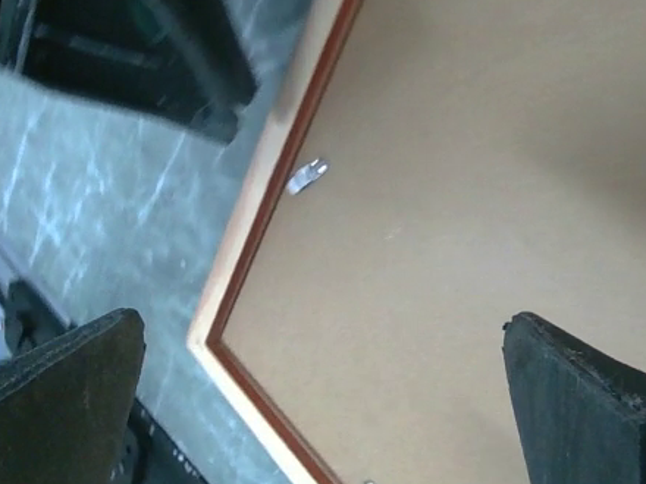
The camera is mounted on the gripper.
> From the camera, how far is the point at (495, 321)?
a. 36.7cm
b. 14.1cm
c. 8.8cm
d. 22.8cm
d.
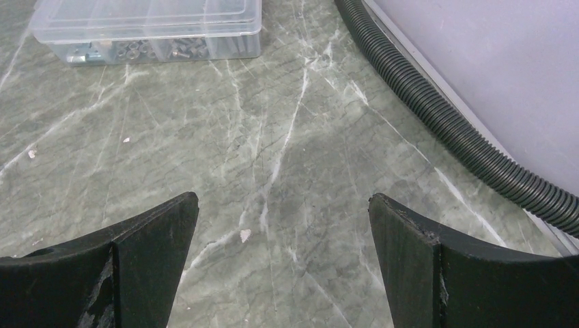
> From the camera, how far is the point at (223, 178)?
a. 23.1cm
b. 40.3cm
a.
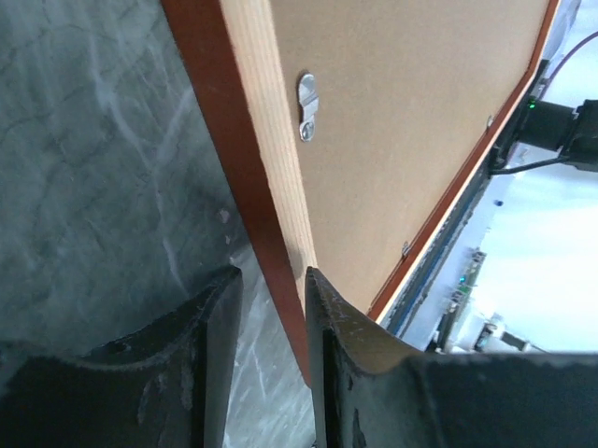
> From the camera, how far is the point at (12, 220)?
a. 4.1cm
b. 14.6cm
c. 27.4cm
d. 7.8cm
d.
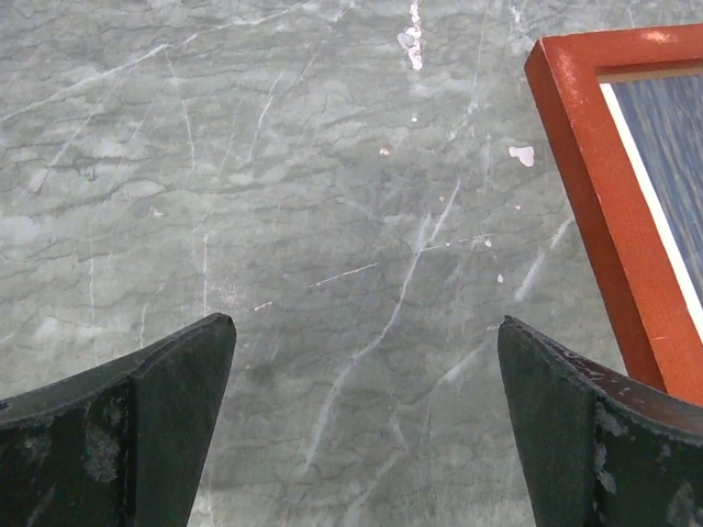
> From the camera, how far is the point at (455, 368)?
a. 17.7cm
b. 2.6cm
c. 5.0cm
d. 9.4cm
a.
